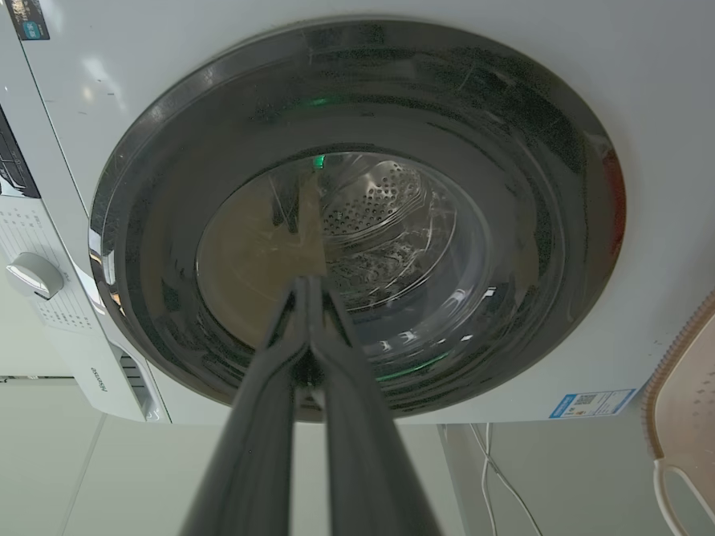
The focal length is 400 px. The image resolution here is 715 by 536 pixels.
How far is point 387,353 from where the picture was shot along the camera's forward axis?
0.539 meters

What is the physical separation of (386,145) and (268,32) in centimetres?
12.2

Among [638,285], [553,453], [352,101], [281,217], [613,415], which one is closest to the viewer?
[352,101]

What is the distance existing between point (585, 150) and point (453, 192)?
103mm

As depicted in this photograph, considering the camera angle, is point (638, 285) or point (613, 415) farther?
point (613, 415)

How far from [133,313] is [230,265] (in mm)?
112

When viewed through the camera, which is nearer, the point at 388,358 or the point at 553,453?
the point at 388,358

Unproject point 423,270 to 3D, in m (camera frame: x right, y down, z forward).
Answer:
(0.074, 0.003, 0.477)

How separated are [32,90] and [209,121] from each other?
16.8 cm

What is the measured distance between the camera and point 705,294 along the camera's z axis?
1.766ft

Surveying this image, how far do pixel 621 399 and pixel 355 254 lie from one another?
19.70 inches

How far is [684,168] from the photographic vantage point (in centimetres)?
41.7

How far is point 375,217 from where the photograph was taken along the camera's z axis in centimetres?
44.0

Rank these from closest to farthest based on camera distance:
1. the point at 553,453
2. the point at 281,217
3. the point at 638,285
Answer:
the point at 281,217
the point at 638,285
the point at 553,453

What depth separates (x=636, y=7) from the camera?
0.319 metres

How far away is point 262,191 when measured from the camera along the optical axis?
373 millimetres

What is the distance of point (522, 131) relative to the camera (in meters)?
0.319

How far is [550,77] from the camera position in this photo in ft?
1.012

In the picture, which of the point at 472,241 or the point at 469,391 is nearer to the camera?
the point at 472,241

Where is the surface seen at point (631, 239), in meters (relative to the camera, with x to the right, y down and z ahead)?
(0.293, -0.031, 0.464)

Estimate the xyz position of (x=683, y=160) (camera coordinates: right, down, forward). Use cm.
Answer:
(30.8, -10.3, 41.1)

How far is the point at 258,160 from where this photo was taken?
12.18 inches

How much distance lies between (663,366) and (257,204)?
17.54 inches
